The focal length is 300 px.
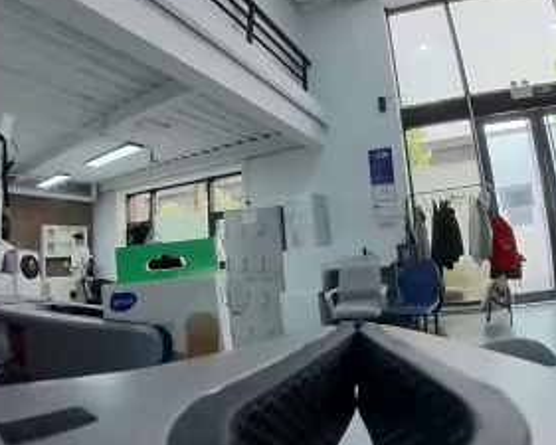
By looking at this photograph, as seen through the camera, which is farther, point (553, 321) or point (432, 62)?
point (432, 62)

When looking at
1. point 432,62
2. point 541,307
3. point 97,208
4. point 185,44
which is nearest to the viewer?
point 185,44

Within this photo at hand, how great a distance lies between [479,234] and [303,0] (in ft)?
14.15

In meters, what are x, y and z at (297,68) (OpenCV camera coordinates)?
(0.210, -2.202, 3.947)

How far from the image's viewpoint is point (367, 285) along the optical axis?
3.00 m

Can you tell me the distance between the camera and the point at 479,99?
3094 millimetres

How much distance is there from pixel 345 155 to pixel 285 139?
2.978ft

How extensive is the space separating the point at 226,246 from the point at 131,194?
11.038 feet

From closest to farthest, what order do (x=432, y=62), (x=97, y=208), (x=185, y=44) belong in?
1. (x=185, y=44)
2. (x=432, y=62)
3. (x=97, y=208)

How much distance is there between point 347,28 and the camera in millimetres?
3820

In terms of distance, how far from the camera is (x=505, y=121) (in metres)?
2.97

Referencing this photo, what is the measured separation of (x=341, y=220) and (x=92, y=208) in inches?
228.24

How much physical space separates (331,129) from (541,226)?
120.74 inches

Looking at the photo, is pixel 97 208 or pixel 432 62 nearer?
pixel 432 62

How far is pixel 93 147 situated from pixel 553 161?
629.1 centimetres

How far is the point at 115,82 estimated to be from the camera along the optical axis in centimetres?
266.1

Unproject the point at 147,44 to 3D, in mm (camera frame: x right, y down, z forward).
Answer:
(-927, -1139, 1790)

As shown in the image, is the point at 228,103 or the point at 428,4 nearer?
the point at 228,103

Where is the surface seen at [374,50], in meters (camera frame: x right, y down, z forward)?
(1.280, -2.428, 3.599)

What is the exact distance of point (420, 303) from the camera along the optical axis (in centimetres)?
259.7

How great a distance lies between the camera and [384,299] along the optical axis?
9.124ft

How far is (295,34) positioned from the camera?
4.09 meters

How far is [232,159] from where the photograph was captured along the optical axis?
4.63 metres
